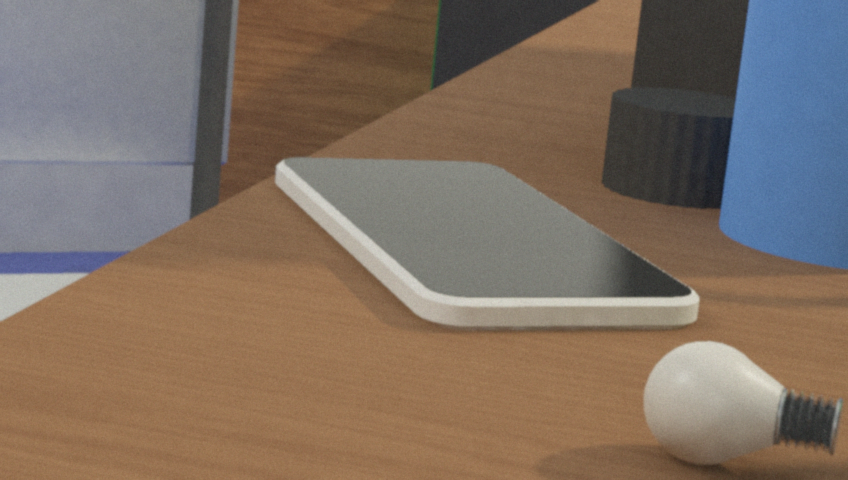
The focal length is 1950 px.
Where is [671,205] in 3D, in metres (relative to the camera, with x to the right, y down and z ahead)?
(0.080, -0.011, 0.631)

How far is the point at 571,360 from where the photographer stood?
1.498ft

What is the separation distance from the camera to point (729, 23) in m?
0.717

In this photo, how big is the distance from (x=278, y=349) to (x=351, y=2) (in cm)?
261.5

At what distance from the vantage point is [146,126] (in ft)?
6.301

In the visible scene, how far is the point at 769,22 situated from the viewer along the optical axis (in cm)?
57.4

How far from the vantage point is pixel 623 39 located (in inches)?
39.79

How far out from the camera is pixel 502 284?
1.591ft

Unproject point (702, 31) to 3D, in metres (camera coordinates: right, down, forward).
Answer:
(0.104, -0.078, 0.730)

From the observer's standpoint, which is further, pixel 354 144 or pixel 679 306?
pixel 354 144

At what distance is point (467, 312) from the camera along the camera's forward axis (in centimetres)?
47.0

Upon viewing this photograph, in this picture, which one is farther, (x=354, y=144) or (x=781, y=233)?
(x=354, y=144)

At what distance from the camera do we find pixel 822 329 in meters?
0.504

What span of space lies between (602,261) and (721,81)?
0.736 ft

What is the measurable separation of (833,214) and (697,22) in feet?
0.594

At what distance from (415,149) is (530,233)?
147 millimetres

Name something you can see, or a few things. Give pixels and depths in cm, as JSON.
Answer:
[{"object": "phone", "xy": [482, 247], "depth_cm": 52.0}, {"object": "cap", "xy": [668, 146], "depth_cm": 62.7}]
